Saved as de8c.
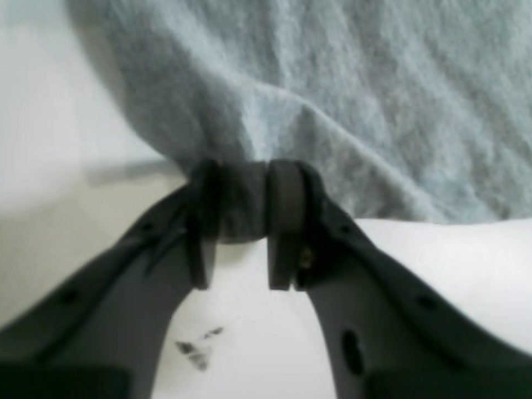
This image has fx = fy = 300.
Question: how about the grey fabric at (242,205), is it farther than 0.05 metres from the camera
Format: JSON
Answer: {"answer": true}

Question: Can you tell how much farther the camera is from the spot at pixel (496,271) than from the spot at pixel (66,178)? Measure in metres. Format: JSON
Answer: {"answer_m": 0.030}

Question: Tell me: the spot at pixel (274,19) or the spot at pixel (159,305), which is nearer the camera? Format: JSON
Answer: {"answer": "spot at pixel (159,305)"}

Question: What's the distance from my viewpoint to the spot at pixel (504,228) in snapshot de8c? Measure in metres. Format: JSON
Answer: {"answer_m": 0.141}

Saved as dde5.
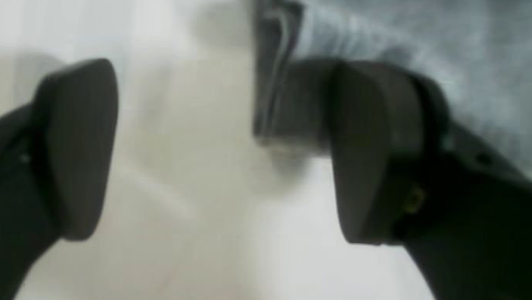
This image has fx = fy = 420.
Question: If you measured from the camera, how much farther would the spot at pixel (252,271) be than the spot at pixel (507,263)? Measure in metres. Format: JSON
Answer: {"answer_m": 0.053}

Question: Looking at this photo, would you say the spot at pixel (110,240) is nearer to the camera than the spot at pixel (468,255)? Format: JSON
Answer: {"answer": false}

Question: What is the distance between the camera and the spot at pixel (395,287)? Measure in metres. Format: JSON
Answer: {"answer_m": 0.125}

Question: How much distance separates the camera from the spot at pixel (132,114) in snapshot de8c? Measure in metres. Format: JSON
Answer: {"answer_m": 0.114}

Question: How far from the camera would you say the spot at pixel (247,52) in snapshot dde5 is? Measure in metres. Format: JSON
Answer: {"answer_m": 0.132}

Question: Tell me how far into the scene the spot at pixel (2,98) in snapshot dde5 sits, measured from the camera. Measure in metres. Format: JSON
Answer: {"answer_m": 0.122}

